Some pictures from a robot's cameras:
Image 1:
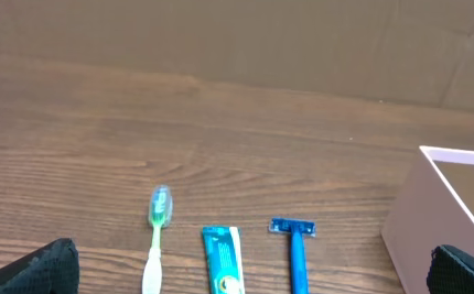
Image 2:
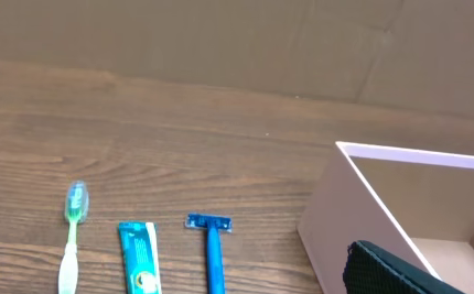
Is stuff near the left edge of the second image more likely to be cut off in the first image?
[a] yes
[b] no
b
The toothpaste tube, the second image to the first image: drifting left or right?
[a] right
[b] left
a
